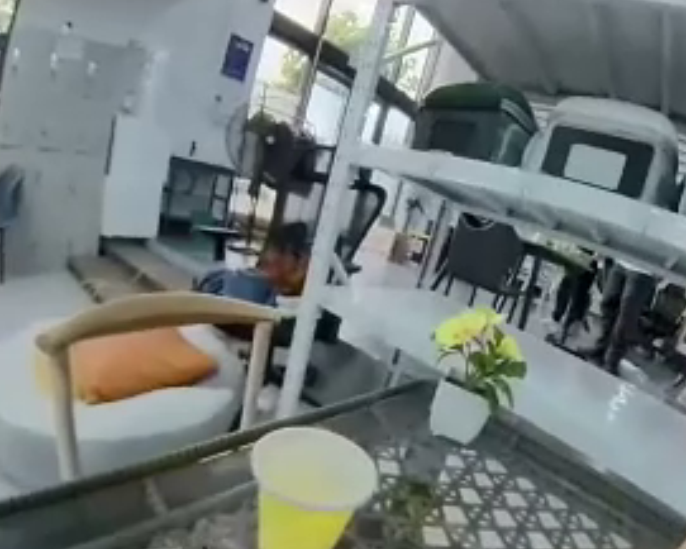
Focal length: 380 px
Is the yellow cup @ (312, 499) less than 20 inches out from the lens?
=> yes
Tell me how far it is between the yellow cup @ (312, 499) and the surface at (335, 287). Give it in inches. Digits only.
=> 34.8
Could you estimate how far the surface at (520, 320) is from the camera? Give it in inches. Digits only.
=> 86.1
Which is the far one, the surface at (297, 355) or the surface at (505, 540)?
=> surface at (297, 355)
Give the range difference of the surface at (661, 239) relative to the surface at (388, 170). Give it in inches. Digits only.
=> -15.0
